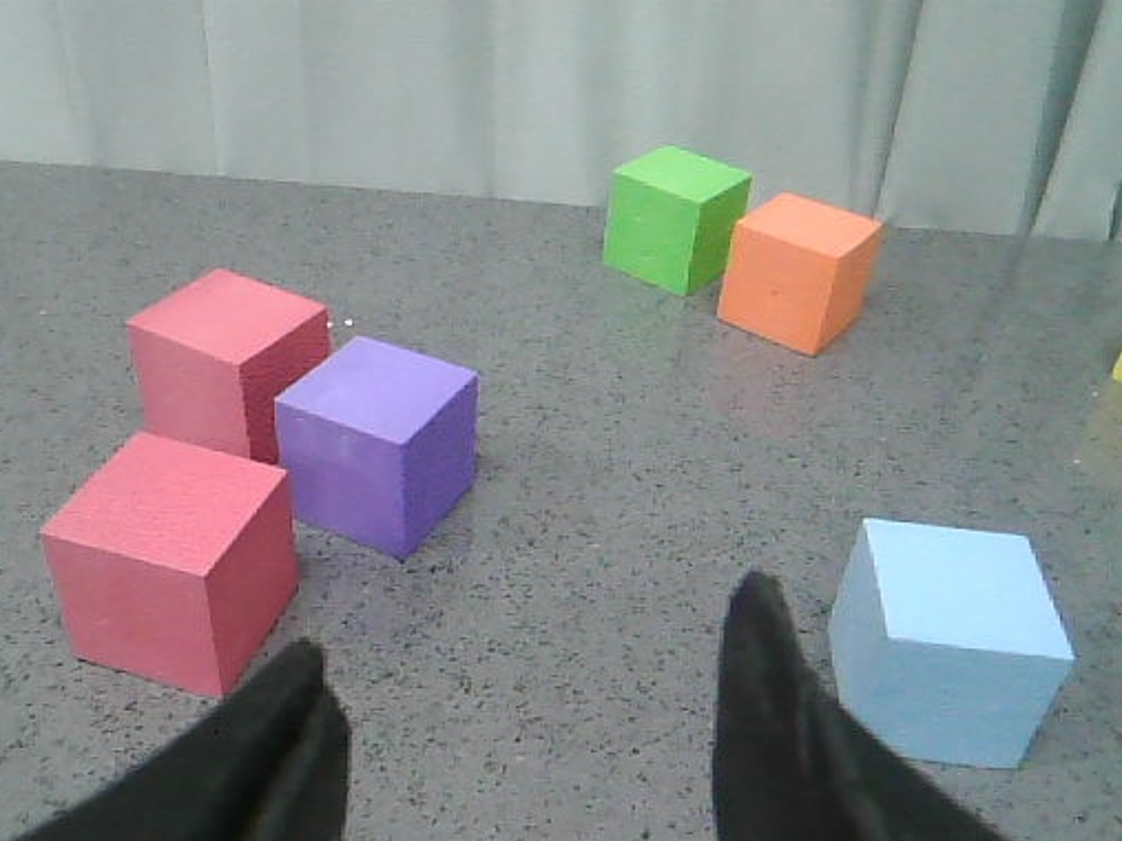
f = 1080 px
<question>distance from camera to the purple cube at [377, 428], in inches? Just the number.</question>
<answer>16.4</answer>
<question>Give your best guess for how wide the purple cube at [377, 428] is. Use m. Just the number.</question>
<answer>0.091</answer>
